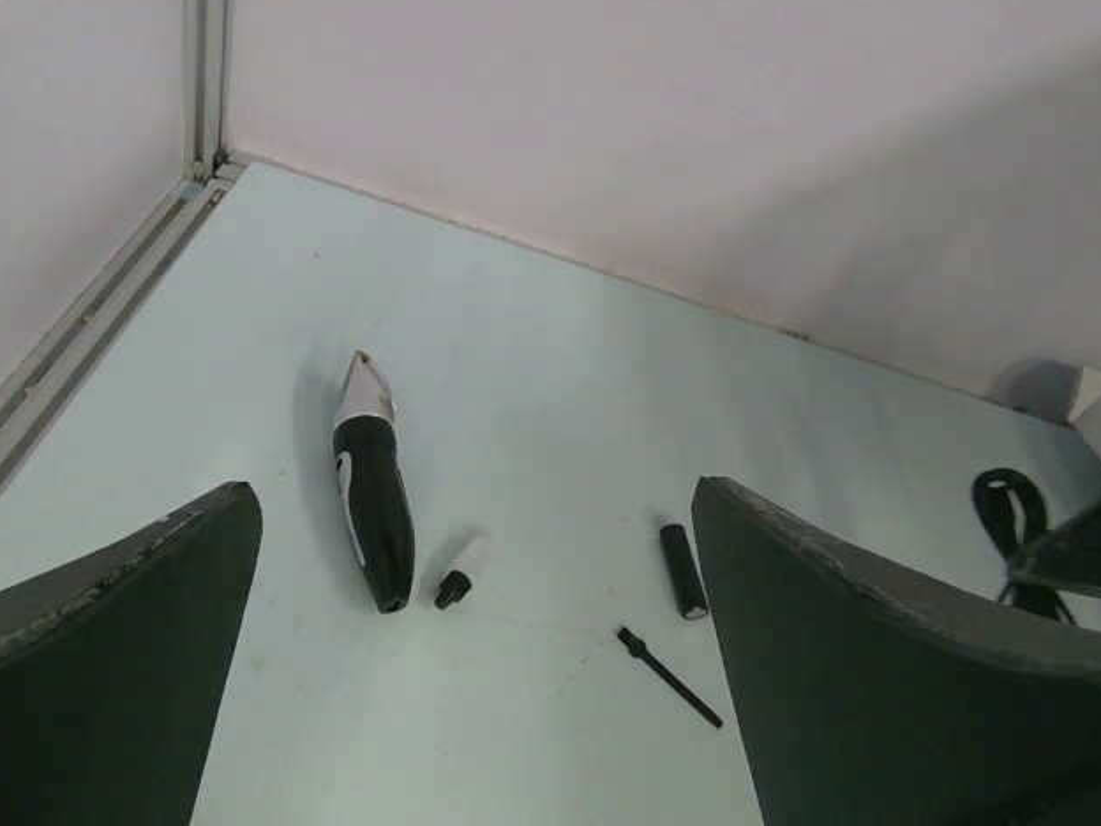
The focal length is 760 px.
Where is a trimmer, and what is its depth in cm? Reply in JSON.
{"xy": [371, 491], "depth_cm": 46.1}
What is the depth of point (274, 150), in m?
0.732
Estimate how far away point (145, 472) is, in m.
0.465
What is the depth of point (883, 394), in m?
0.749
